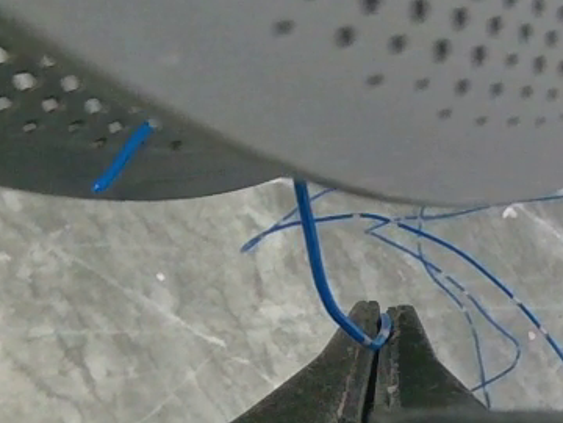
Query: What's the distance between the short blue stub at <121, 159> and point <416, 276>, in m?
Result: Best guess: 0.294 metres.
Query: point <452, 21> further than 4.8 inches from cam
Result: no
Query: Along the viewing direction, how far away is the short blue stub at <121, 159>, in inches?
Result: Roughly 4.3 inches from the viewpoint.
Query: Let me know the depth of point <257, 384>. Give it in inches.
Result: Point <257, 384> sits about 14.0 inches away.
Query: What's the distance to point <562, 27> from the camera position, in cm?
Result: Close to 7.5 centimetres.
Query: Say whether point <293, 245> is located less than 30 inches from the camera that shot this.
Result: yes
